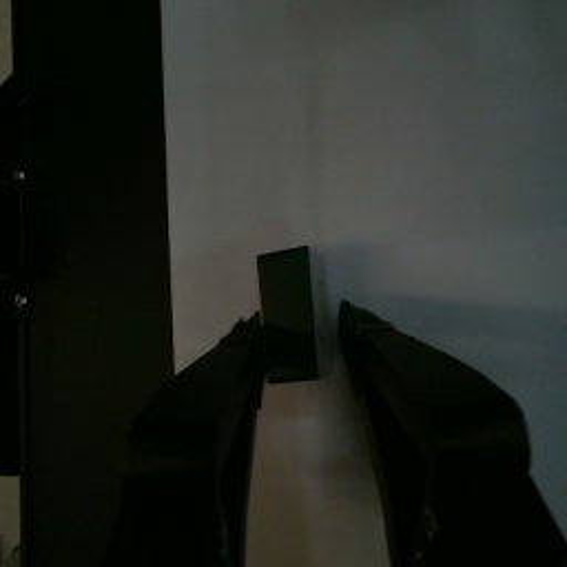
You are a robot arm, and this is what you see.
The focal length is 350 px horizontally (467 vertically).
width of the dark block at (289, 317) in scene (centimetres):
1.8
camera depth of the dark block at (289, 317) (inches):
4.8
